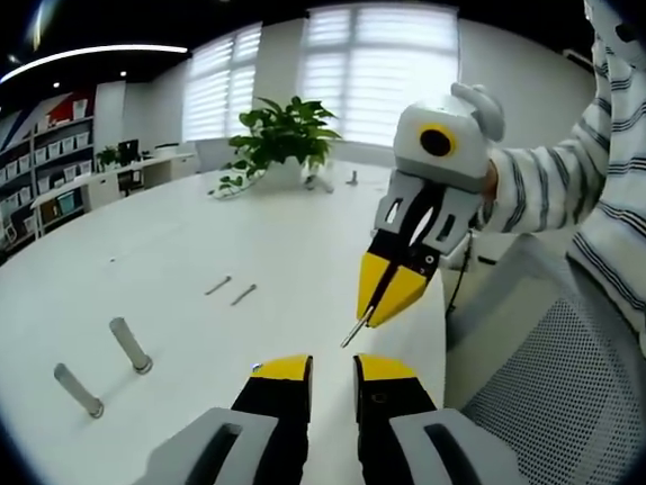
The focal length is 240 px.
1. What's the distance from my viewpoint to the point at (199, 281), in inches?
13.1 inches.
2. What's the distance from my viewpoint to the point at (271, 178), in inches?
35.9 inches.
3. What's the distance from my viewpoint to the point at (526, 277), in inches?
7.9 inches.
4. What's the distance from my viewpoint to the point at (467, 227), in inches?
5.9 inches.
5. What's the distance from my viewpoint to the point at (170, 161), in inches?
96.1 inches.
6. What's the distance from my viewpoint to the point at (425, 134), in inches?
5.5 inches.
